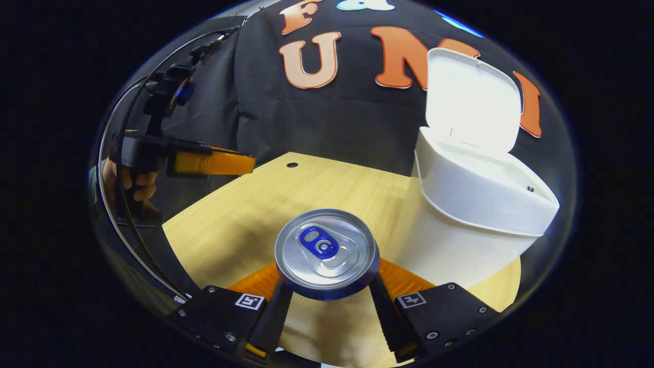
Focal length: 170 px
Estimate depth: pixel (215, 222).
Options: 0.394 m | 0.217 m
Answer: 0.394 m
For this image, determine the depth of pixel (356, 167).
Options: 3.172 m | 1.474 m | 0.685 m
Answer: 0.685 m
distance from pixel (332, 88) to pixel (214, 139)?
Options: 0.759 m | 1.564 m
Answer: 0.759 m
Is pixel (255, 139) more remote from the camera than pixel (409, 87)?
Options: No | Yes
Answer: Yes
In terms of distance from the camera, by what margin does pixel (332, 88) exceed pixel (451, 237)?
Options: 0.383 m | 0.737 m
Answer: 0.383 m
